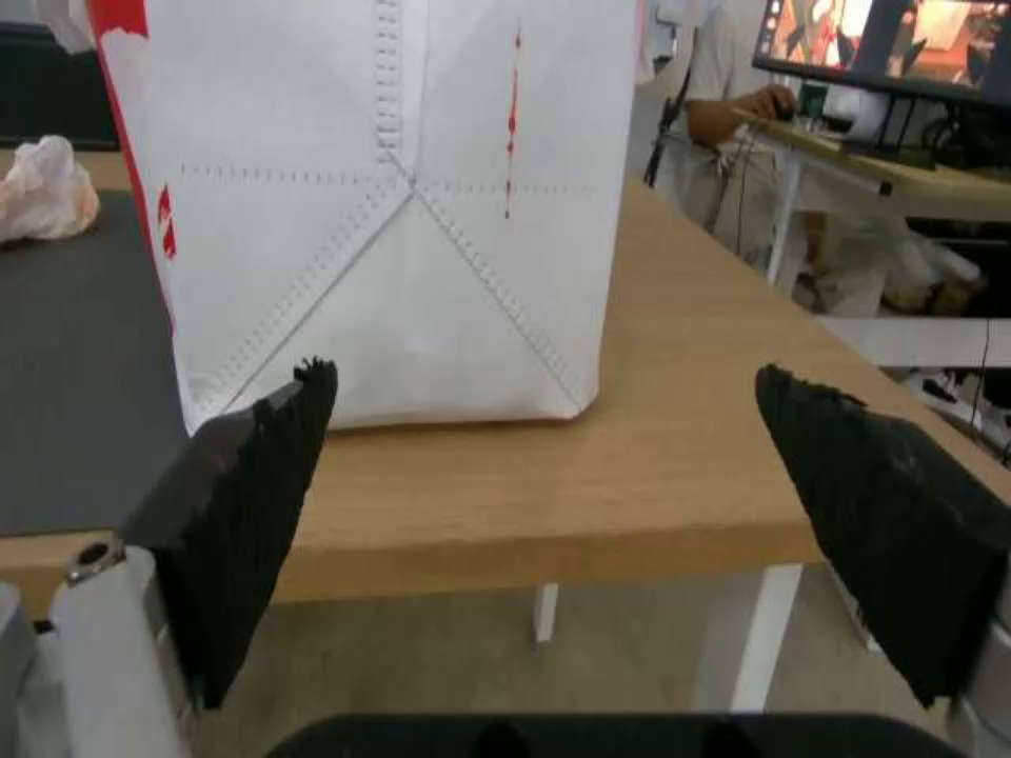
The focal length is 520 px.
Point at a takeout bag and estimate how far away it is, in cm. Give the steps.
Location: (377, 182)
Opposite edges: (142, 215), (616, 215)
Size in pixels = 616 - 142 = 474 px
Physical size ≈ 21.1 cm
Distance from the camera = focal length * physical size / size in pixels = 520 * 21.1 / 474 = 23.1 cm
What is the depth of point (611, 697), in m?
1.035
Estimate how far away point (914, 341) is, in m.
1.495
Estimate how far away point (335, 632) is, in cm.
108.8
